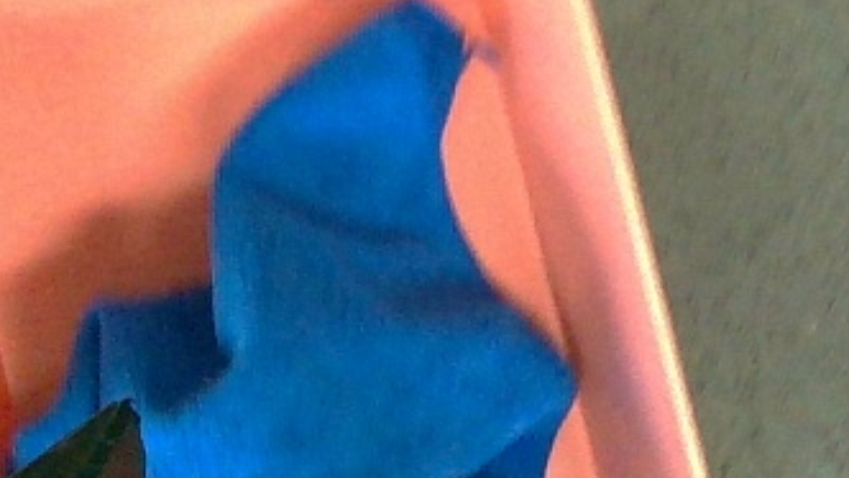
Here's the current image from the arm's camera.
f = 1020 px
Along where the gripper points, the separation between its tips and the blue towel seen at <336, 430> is 14.8 centimetres.
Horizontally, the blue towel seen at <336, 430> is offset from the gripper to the left.
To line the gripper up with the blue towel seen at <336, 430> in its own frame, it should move 4.7 centimetres left and 13.4 centimetres down.
